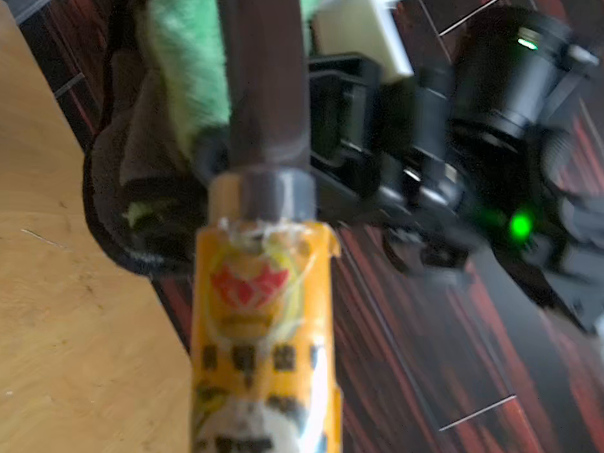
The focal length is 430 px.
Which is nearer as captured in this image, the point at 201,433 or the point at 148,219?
the point at 201,433

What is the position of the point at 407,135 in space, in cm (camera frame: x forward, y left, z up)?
(20.2, -4.5, 3.6)

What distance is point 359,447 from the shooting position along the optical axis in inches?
24.70

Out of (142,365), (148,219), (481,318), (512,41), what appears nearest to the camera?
(148,219)

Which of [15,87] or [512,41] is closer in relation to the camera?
[512,41]

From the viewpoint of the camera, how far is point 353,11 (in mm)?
243

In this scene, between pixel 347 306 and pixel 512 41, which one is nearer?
pixel 512 41

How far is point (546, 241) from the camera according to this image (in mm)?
269

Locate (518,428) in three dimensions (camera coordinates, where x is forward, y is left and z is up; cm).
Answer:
(62.6, -29.9, -26.7)

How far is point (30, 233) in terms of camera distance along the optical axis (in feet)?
1.268

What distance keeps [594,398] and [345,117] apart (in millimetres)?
620

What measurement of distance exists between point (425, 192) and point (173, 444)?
375 millimetres

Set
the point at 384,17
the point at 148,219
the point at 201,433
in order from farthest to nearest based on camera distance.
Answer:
the point at 384,17 > the point at 148,219 > the point at 201,433

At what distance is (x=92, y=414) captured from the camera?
0.341 m

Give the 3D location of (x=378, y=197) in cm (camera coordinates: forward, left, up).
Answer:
(20.4, -3.3, 1.1)

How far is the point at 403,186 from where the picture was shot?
0.205 metres

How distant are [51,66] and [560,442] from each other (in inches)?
34.68

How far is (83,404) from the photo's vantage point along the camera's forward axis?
0.339m

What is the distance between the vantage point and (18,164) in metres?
0.422

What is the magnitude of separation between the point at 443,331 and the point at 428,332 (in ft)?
0.065

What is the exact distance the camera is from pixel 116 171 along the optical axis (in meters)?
0.189

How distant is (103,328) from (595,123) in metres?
0.635

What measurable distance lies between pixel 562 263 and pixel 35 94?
22.90 inches
